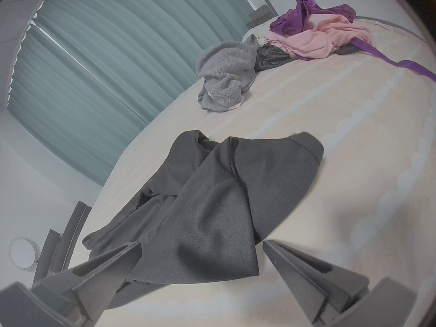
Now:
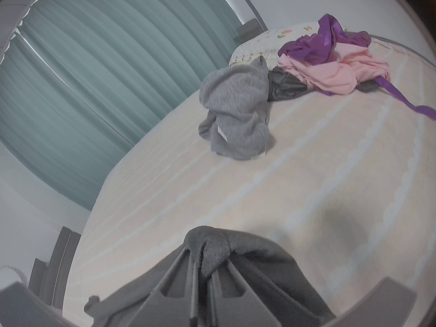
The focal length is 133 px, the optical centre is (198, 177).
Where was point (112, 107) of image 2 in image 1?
[128, 88]
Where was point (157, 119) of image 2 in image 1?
[170, 99]
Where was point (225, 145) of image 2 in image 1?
[211, 101]
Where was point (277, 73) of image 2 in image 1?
[265, 47]
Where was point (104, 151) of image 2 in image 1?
[120, 130]
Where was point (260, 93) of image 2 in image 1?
[243, 62]
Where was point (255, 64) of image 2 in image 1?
[247, 42]
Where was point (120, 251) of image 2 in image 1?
[123, 196]
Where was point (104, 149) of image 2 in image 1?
[120, 128]
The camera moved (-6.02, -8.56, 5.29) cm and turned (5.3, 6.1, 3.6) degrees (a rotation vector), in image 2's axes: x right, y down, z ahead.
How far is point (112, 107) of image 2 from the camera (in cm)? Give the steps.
Match in image 1: (128, 88)
Lens distortion: too large to triangulate
Estimated depth ≈ 111.3 cm
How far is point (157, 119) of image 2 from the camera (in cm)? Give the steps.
Match in image 1: (170, 99)
Lens distortion: too large to triangulate
Estimated depth ≈ 130.2 cm
